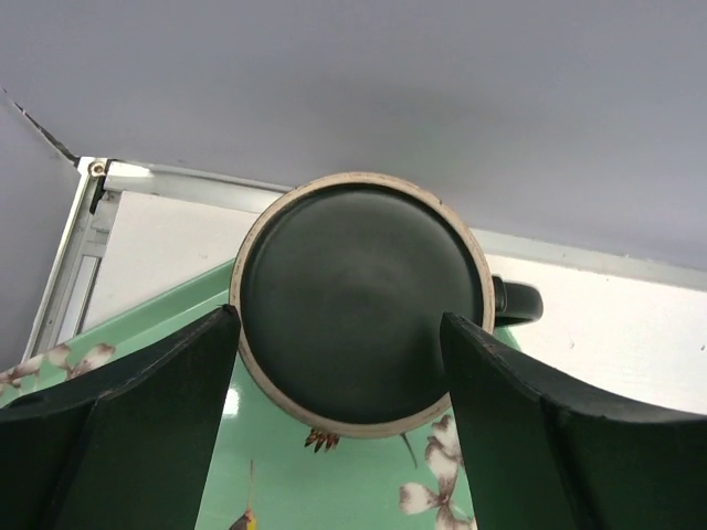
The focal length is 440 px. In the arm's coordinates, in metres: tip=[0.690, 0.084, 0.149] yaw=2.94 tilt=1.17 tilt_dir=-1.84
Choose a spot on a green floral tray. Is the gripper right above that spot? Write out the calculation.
Green floral tray: at (359, 485)
Where the gripper would land: (334, 323)
Error right in the image: about 0.026 m
Error up in the image: about -0.074 m
Image right, in the arm's axes = (cos(yaw), sin(yaw)) = (cos(2.94), sin(2.94)) = (-0.980, 0.200)
Image up, in the arm's axes = (-sin(yaw), cos(yaw)) = (-0.200, -0.980)
Move = error right * image right + error up * image up = 0.026 * (-0.980, 0.200) + (-0.074) * (-0.200, -0.980) = (-0.011, 0.078) m
Target = tip + move = (0.690, 0.084) + (-0.011, 0.078) = (0.679, 0.162) m
Length of the move = sqrt((-0.011)^2 + 0.078^2) = 0.079 m
Lined up (within 0.02 m)? 0.079 >= 0.02, so no
